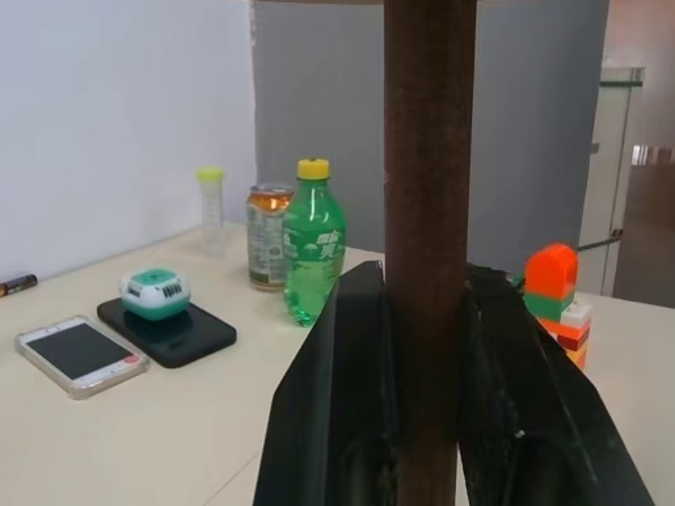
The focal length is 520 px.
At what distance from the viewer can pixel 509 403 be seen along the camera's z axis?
0.199ft

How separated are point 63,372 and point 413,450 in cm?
42.2

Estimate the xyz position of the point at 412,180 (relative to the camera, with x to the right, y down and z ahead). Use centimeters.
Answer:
(1.1, -1.1, 7.4)

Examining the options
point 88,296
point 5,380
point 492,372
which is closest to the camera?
point 492,372

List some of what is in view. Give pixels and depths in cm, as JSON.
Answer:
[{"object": "rod", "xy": [427, 110], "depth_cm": 7.2}]

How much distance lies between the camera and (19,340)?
1.565 feet

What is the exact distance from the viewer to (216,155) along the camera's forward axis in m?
0.815

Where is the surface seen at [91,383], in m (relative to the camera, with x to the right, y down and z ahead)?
(-0.192, 0.102, 0.417)

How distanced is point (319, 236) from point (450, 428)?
1.319 ft

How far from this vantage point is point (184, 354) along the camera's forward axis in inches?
17.95

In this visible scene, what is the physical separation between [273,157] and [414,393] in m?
0.825

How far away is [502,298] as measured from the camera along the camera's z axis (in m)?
0.078

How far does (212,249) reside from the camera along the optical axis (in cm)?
69.6

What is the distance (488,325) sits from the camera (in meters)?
0.072

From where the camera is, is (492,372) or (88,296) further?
(88,296)

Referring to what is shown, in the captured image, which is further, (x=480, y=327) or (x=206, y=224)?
(x=206, y=224)

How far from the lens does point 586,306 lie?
0.383 m

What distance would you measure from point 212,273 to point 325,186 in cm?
22.5
